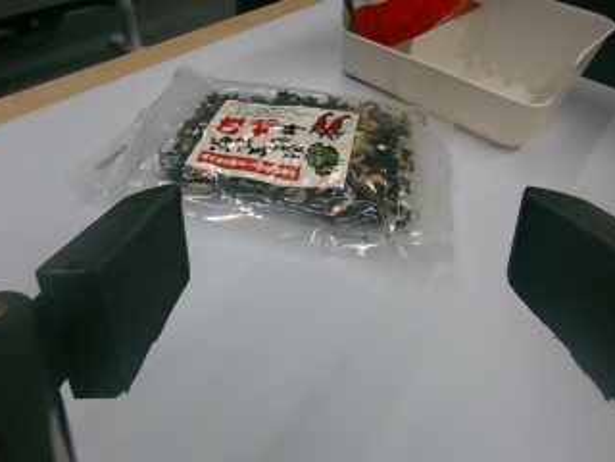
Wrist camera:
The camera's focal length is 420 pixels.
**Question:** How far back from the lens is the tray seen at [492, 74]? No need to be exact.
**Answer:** In this image, the depth of the tray seen at [492, 74] is roughly 18 inches.

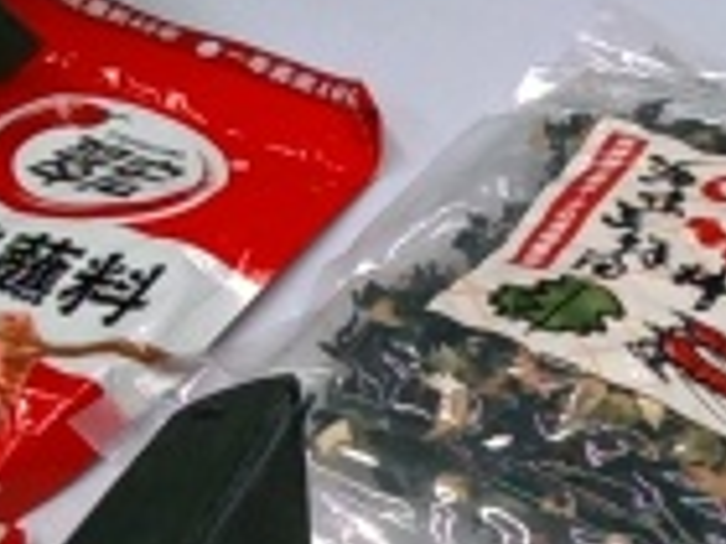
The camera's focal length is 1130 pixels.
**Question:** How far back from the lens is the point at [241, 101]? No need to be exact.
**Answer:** In this image, the depth of the point at [241, 101] is roughly 16 inches.

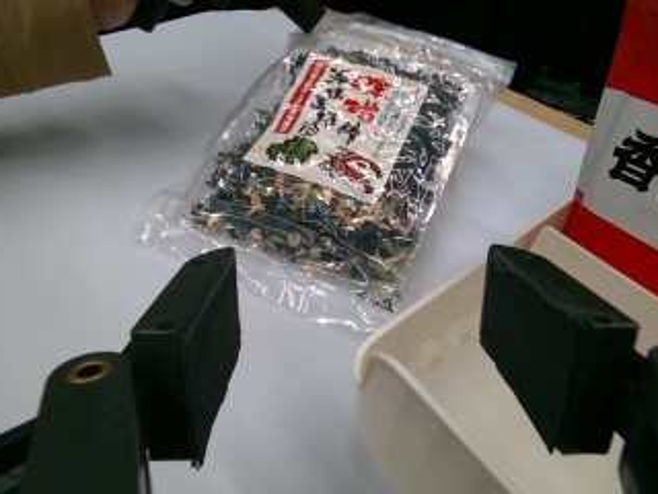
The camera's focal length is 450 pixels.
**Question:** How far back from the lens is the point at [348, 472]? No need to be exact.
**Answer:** In this image, the depth of the point at [348, 472] is roughly 8 inches.

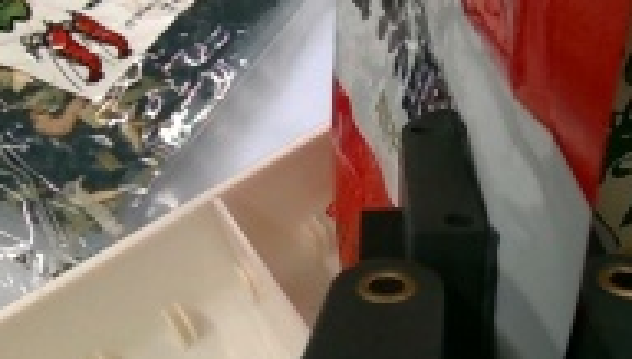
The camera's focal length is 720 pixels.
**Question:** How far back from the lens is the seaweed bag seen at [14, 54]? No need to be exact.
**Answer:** In this image, the depth of the seaweed bag seen at [14, 54] is roughly 11 inches.

